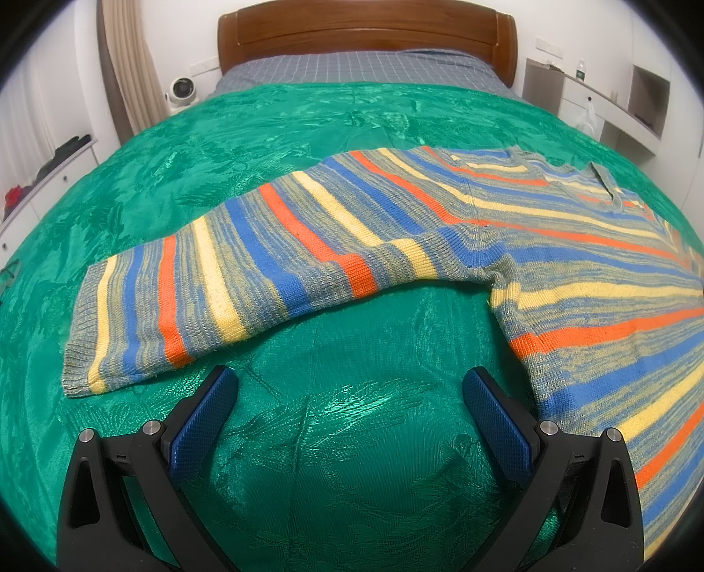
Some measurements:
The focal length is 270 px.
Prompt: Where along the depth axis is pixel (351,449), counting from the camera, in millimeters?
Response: 78

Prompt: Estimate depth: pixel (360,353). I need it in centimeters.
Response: 10.0

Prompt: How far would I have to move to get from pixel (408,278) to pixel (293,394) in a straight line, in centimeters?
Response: 6.5

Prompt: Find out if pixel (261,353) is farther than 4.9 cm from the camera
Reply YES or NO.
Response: YES

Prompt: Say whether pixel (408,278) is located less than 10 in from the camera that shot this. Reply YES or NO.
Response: YES

